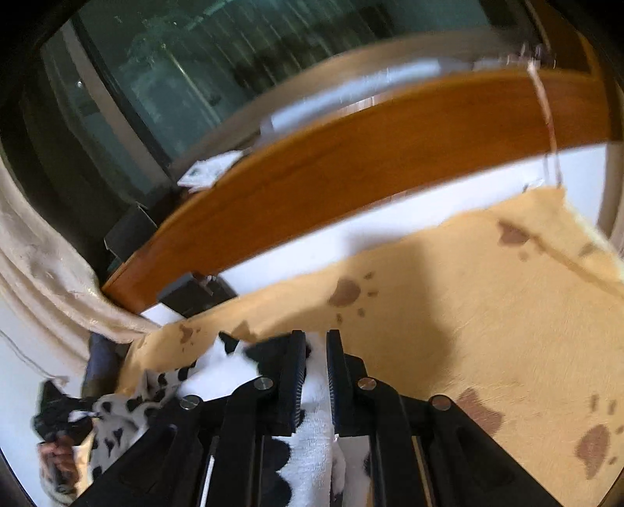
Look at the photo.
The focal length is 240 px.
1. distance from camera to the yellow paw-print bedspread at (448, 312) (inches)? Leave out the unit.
7.3
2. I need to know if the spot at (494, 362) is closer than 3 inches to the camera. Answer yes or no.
No
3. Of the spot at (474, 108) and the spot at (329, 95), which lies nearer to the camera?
spot at (474, 108)
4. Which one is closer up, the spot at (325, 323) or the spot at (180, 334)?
spot at (325, 323)
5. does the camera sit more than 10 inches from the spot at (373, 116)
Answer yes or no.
No
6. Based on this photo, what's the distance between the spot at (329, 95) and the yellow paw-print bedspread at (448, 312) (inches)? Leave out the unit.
9.9
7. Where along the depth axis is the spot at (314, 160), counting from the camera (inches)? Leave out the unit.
8.7
